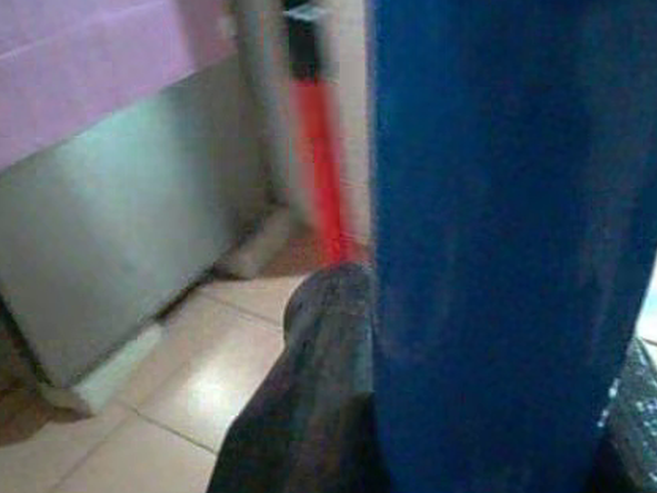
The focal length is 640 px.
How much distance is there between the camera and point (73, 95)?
92.5 cm

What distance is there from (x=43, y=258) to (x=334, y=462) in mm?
984

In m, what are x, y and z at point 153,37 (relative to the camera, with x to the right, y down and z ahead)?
(-0.262, -0.318, 1.002)

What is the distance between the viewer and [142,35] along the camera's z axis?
98.6cm

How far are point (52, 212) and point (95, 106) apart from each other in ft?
0.534

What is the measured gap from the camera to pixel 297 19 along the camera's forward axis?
300mm

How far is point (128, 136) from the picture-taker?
1.018 m

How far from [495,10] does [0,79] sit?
922 millimetres

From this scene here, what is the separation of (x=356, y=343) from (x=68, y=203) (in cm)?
97.3

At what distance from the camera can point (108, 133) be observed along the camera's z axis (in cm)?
98.6

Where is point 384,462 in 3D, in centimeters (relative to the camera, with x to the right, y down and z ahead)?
(0.5, 2.1, 6.1)

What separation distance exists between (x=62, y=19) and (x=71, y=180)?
8.64 inches

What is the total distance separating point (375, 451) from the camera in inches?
2.40

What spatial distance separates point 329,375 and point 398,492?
0.043 ft

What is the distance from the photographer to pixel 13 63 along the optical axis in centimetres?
85.3

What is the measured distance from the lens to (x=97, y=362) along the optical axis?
107.4cm

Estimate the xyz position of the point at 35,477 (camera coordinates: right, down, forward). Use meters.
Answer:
(-0.440, 0.350, 1.004)

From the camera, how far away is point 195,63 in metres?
1.080
